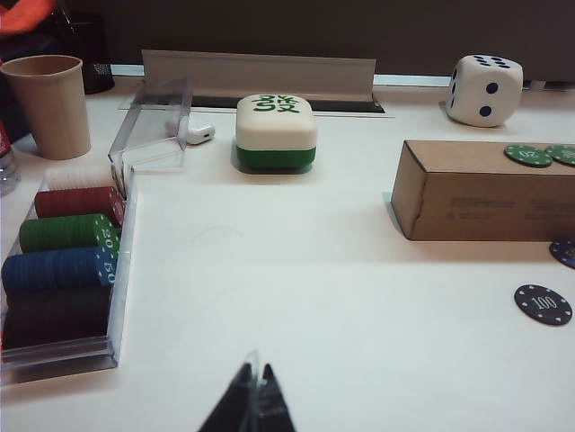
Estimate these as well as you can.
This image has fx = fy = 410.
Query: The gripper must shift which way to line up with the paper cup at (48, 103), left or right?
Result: Left.
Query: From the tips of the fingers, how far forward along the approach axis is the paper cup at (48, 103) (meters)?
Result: 0.345 m.
